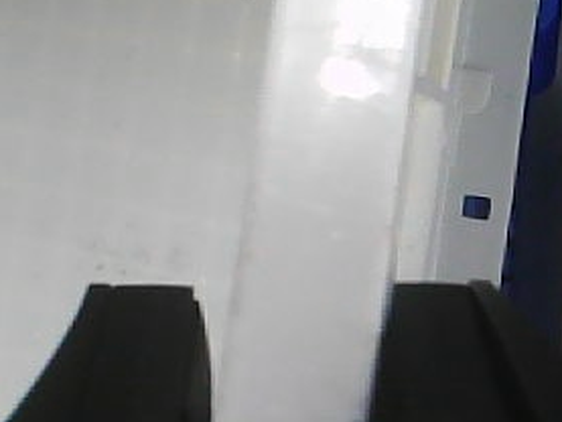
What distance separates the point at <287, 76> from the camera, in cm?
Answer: 9.9cm.
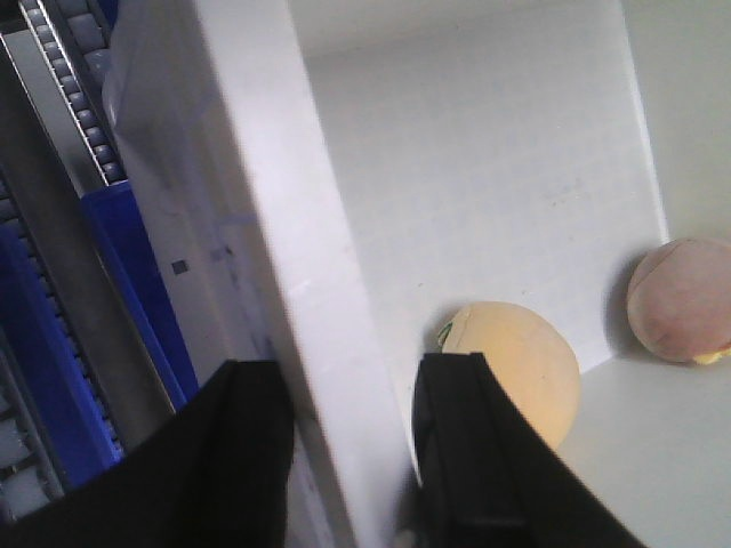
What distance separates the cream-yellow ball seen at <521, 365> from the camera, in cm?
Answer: 32.6cm.
